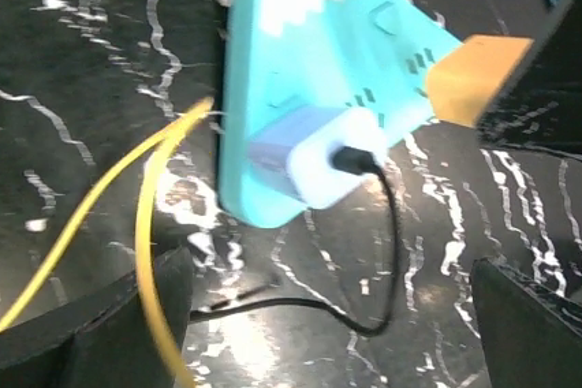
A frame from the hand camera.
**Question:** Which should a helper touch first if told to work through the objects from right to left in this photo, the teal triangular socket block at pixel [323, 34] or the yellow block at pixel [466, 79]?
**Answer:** the yellow block

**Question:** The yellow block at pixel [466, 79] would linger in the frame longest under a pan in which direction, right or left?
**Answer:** right

